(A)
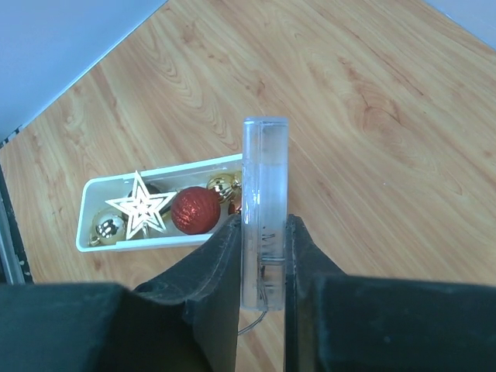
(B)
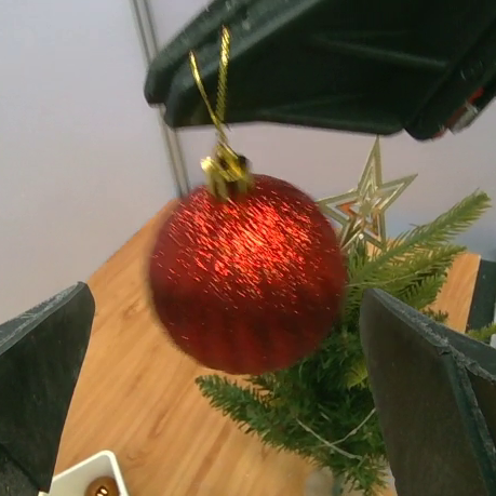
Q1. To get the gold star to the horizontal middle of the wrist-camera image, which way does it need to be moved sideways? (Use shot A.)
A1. right

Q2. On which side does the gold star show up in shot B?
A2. right

